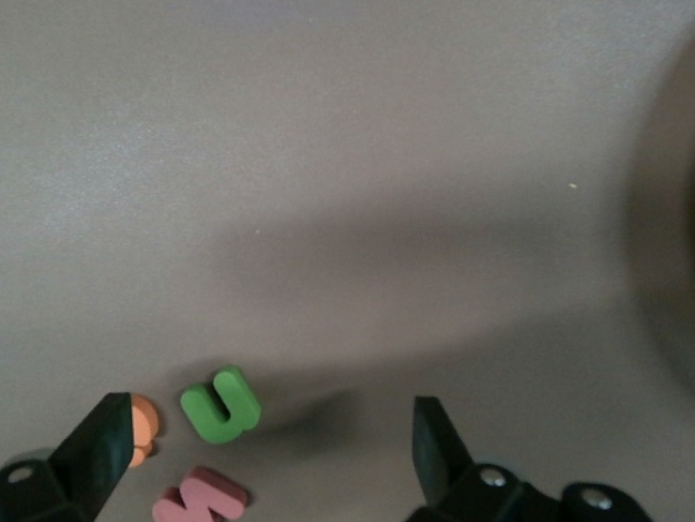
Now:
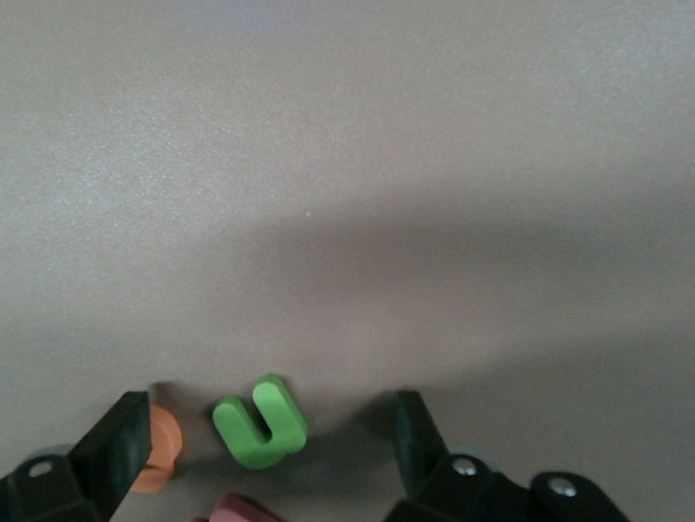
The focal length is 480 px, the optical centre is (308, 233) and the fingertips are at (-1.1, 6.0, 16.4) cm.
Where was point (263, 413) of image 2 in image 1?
[223, 398]
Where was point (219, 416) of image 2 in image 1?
[186, 401]
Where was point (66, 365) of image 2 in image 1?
[54, 362]
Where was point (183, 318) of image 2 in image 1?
[156, 319]
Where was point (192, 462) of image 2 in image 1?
[165, 439]
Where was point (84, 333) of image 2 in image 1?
[70, 334]
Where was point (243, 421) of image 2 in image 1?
[206, 404]
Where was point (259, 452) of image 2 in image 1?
[220, 429]
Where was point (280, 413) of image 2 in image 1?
[237, 398]
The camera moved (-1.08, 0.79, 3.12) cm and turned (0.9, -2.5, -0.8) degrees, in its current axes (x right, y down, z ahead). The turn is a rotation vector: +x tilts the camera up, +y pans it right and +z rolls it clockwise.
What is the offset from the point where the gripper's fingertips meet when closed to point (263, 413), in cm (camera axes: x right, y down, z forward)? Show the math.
Same point in image 1: (223, 398)
Lens distortion: small
Without the rotation = (223, 398) rotated by (-0.9, 2.5, 0.8) degrees = (242, 404)
Parallax in x = 242 − 263 = -21 px
Pixels from centre = 242 − 308 = -66 px
Depth = (focal length × move right − pixels from centre × move ahead) / parallax = (480 × (-1.08) − (-66) × 3.12) / (-21) = (-518.4 − (-205.92)) / (-21) = -312.48 / (-21) = 14.9 cm
Right of the camera = (x − centre x) × depth / focal length = (263 − 308) × 14.9 / 480 = -1.4 cm
Down from the camera = (y − centre y) × depth / focal length = (413 − 233) × 14.9 / 480 = 5.6 cm
Offset = (right, down, depth) − fingertips = (-1.4, 5.6, 14.9) − (-1.1, 6.0, 16.4) = (-0.3, -0.4, -1.5) cm
Would the fingertips close on that exact spot? yes
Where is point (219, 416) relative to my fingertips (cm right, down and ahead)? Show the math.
Same point in image 1: (186, 401)
Lens distortion: small
Without the rotation = (186, 401) rotated by (-0.9, 2.5, 0.8) degrees = (205, 406)
Parallax in x = 205 − 219 = -14 px
Pixels from centre = 205 − 308 = -103 px
Depth = (focal length × move right − pixels from centre × move ahead) / parallax = (480 × (-1.08) − (-103) × 3.12) / (-14) = (-518.4 − (-321.36)) / (-14) = -197.04 / (-14) = 14.1 cm
Right of the camera = (x − centre x) × depth / focal length = (219 − 308) × 14.1 / 480 = -2.6 cm
Down from the camera = (y − centre y) × depth / focal length = (416 − 233) × 14.1 / 480 = 5.4 cm
Offset = (right, down, depth) − fingertips = (-2.6, 5.4, 14.1) − (-1.1, 6.0, 16.4) = (-1.5, -0.6, -2.3) cm
Would the fingertips close on that exact spot? yes
